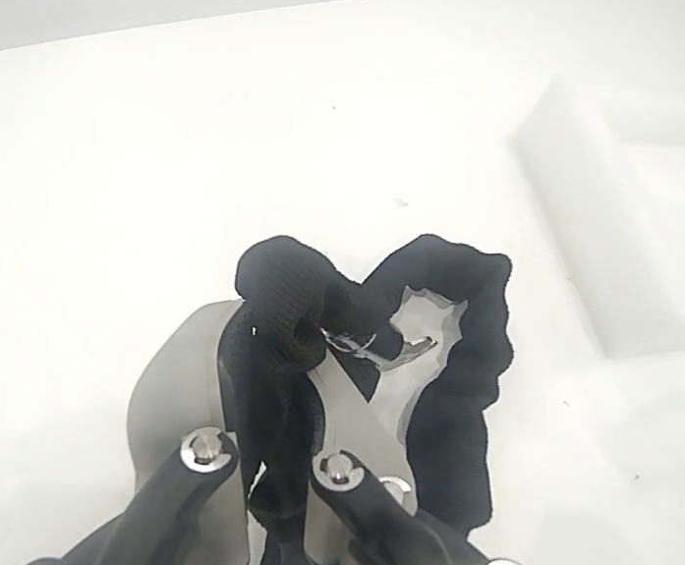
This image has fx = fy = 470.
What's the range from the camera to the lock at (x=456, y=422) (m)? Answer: 0.203 m
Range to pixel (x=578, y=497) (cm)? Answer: 22.2 cm
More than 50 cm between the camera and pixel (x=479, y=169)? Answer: No
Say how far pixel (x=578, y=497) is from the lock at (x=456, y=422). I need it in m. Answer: 0.078 m
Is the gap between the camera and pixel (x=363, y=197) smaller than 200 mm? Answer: No
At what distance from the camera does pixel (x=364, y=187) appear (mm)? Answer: 293 mm
